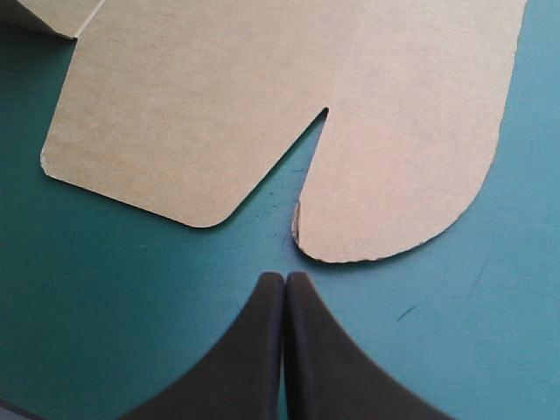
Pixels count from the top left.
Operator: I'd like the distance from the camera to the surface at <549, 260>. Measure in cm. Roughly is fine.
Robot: 22 cm
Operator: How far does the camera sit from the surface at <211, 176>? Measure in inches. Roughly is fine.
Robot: 10 in
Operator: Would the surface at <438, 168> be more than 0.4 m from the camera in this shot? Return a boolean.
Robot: False
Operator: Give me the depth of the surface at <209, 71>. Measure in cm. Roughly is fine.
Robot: 27 cm
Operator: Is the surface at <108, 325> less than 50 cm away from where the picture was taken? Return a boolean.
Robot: True
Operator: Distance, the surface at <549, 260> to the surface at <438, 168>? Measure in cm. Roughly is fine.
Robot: 7 cm
